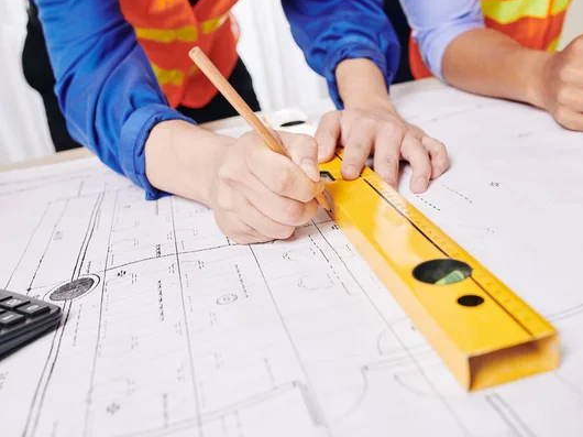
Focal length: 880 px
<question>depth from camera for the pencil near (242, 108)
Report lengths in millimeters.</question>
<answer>690mm</answer>
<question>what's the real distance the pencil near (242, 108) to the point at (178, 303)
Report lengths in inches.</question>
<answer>6.4in</answer>
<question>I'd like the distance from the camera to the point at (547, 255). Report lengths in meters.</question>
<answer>0.675m</answer>
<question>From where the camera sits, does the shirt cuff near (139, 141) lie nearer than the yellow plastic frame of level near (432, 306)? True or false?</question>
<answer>False</answer>
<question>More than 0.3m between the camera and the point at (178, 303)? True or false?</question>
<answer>True</answer>
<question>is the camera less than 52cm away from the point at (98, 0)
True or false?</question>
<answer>False</answer>
